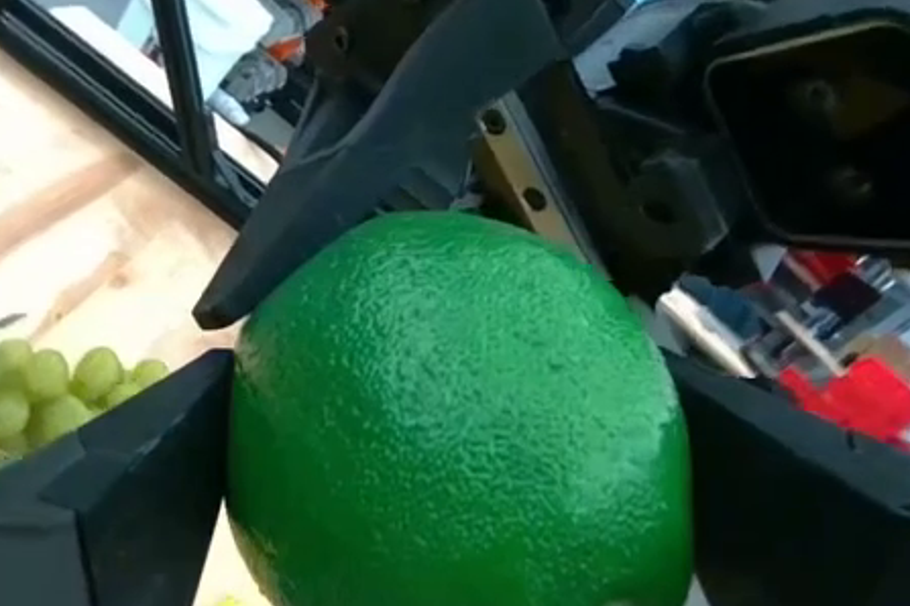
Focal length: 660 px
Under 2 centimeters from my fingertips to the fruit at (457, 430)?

no

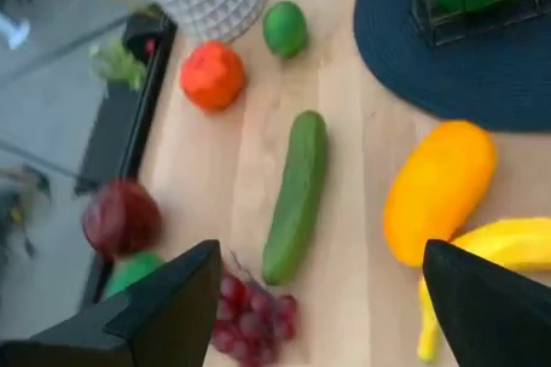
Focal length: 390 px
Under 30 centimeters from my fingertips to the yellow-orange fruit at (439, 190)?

yes

